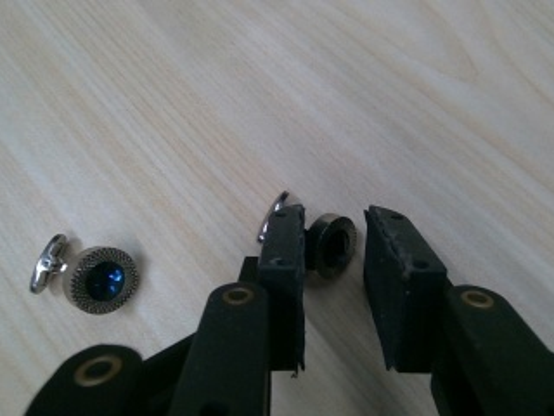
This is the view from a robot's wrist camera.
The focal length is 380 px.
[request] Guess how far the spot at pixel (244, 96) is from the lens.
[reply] Roughly 12.8 centimetres
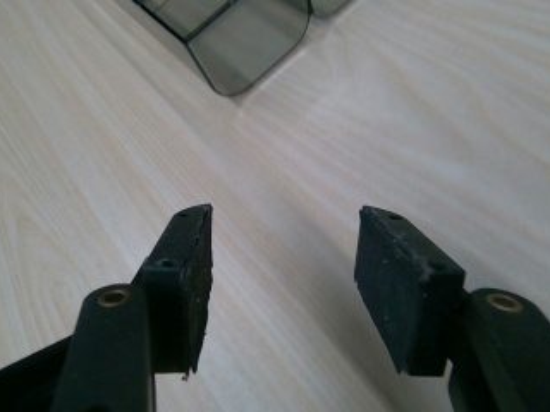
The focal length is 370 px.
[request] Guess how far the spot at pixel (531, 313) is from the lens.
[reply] Roughly 6.6 centimetres
